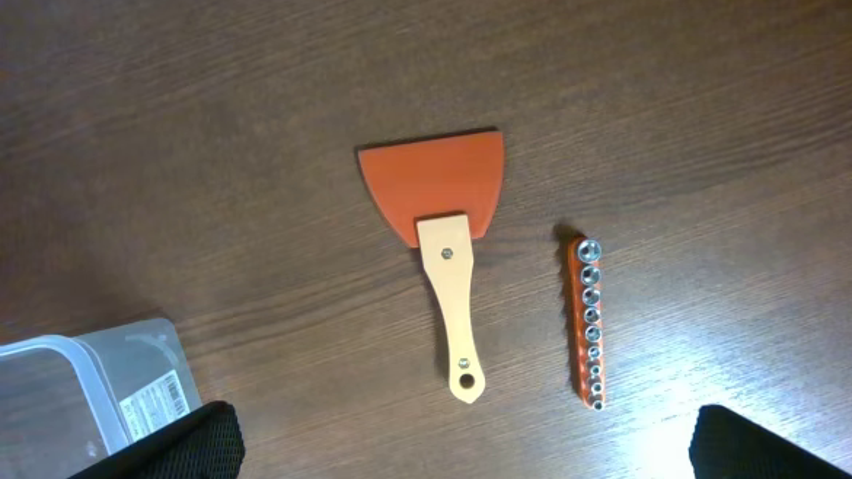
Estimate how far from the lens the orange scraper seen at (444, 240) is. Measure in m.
0.316 m.
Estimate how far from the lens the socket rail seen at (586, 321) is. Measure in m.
0.326 m.
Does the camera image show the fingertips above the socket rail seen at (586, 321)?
No.
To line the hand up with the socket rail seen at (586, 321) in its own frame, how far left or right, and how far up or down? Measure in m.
0.084 m right / 0.107 m down.
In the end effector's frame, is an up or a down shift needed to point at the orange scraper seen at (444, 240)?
Down.
